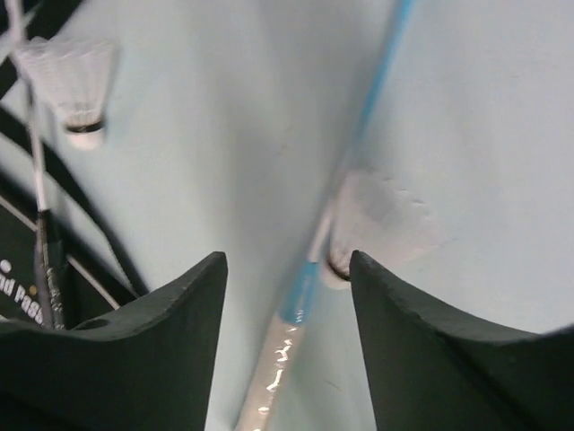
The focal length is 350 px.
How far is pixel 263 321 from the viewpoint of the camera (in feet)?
0.94

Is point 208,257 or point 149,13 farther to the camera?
point 149,13

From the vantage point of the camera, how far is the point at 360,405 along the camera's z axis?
0.28 m

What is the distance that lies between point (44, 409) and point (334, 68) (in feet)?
0.72

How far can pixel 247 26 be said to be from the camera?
22.9cm

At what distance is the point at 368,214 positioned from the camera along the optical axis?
0.773 ft

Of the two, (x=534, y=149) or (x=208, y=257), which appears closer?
(x=208, y=257)

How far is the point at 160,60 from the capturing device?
25.2cm

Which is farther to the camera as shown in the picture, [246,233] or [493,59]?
[246,233]

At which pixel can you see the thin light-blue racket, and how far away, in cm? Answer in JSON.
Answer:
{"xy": [377, 85], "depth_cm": 21.4}

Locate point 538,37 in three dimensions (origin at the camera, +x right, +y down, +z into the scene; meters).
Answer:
(0.134, -0.098, 0.188)

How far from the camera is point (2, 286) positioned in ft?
1.16

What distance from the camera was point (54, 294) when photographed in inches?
11.94

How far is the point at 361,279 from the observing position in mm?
126

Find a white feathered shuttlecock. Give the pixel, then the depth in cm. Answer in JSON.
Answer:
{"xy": [385, 224], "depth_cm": 23.5}

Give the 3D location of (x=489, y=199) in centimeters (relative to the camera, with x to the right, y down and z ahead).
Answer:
(12.2, -1.1, 21.5)

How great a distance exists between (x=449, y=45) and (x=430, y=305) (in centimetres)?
17.5

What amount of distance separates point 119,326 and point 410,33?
212 millimetres

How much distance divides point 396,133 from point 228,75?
12.1 cm
